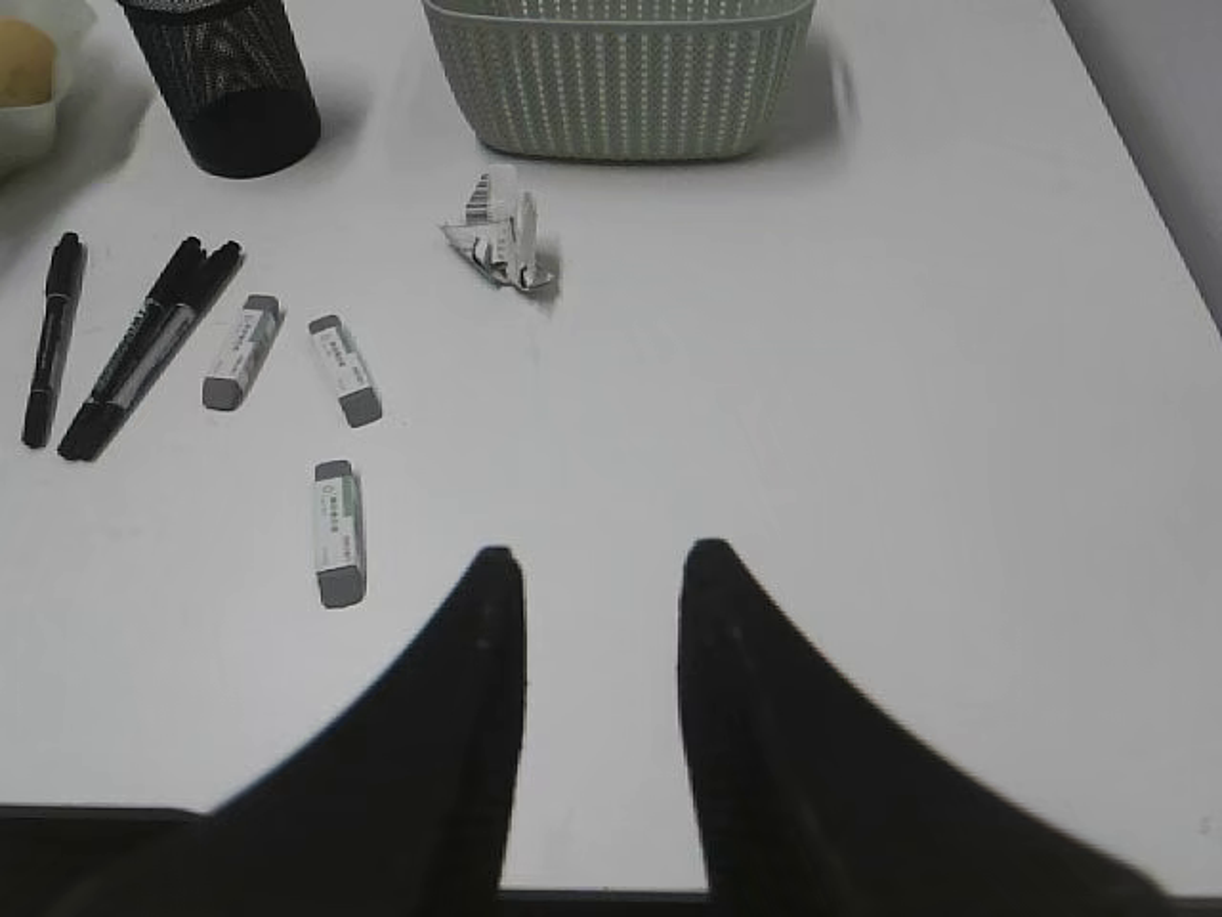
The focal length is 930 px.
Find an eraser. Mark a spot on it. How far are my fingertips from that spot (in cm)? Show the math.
Where the fingertips would meet: at (605, 620), depth ≈ 12.1 cm
Eraser: at (337, 495), depth ≈ 37.5 cm
Ahead = object depth - fingertip depth = 37.5 - 12.1 = 25.4 cm
Right of the fingertips ≈ -11.0 cm
Down from the fingertips ≈ 0.3 cm
Total distance = √(ahead² + right² + down²) = √(25.4² + (-11.0)² + 0.3²) = 27.7 cm
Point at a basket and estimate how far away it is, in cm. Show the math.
Location: (638, 81)
Opposite edges: (449, 80), (785, 80)
Size in pixels = 785 - 449 = 336 px
Real size ≈ 16.9 cm
Depth = focal length × real size / size in pixels = 930 × 16.9 / 336 = 46.8 cm
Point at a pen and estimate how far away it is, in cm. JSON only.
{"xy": [62, 287], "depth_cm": 45.3}
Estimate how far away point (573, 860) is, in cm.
30.1
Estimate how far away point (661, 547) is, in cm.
36.6
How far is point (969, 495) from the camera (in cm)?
37.5
